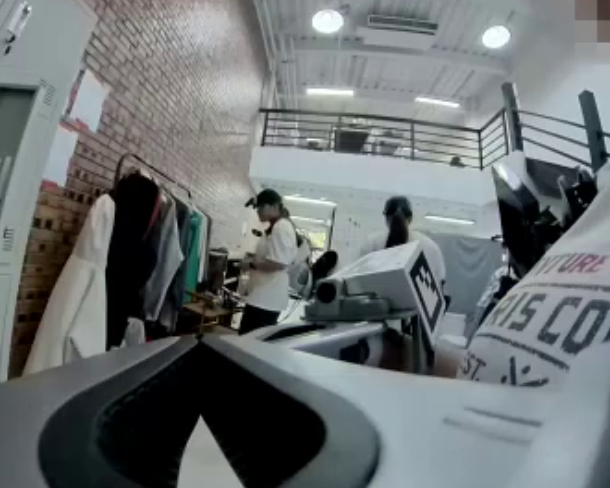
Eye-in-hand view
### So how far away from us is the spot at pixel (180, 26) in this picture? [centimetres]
195

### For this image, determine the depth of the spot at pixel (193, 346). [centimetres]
10

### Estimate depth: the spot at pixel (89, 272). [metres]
1.02

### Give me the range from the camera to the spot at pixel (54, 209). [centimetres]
104

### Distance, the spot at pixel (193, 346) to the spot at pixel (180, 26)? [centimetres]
294

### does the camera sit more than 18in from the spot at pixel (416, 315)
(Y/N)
N

